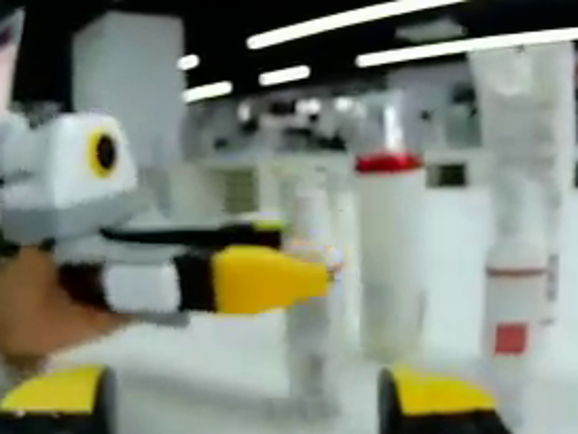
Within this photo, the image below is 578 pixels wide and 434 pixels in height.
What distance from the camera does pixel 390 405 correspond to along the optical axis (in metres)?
0.096

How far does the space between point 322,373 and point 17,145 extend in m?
0.207

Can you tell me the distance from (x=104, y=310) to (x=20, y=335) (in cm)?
6.3

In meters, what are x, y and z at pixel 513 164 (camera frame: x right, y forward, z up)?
(0.122, 0.222, 0.026)

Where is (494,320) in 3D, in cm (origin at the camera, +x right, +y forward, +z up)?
(9.0, 17.9, -4.6)

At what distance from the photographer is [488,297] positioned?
0.595 ft

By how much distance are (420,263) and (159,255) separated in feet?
0.528

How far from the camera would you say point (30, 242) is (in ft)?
0.702

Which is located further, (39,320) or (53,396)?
(39,320)

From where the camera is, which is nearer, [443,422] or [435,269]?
[443,422]

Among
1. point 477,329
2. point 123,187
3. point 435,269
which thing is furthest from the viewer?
point 435,269

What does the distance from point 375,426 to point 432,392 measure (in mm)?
134

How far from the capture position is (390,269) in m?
0.270

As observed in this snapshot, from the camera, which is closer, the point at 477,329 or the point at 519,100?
the point at 519,100

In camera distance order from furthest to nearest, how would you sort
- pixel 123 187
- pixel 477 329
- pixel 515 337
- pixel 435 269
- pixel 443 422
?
pixel 435 269 → pixel 477 329 → pixel 123 187 → pixel 515 337 → pixel 443 422

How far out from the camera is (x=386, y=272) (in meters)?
0.272

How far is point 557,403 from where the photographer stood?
19.6 centimetres

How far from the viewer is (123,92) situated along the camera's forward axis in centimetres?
425.1

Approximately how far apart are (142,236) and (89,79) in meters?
4.691

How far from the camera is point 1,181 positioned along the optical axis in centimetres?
21.8

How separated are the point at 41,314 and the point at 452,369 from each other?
0.798 feet

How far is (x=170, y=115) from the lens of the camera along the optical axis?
447.5cm

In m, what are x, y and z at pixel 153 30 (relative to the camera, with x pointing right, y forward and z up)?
(-1.445, 4.394, 2.002)
